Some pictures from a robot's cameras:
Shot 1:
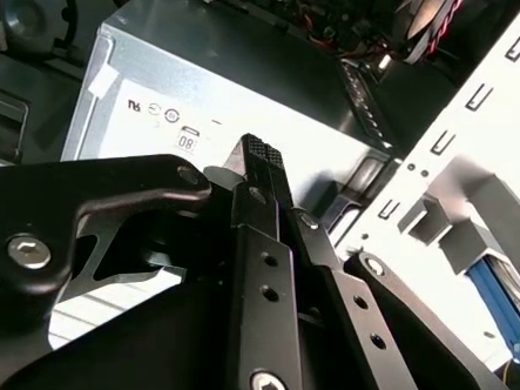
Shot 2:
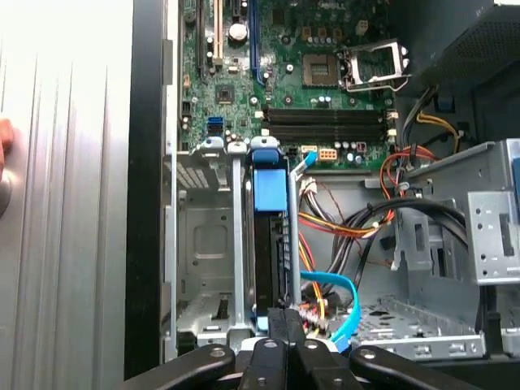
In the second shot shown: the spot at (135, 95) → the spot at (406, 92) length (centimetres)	31.5
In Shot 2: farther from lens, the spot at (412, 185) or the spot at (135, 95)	spot at (412, 185)
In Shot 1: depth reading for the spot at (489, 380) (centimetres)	9.4
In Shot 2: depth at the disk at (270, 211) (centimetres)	20.8
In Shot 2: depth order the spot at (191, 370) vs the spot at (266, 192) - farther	spot at (266, 192)
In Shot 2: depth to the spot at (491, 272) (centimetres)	20.6
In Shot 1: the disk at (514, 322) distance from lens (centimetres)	34.4
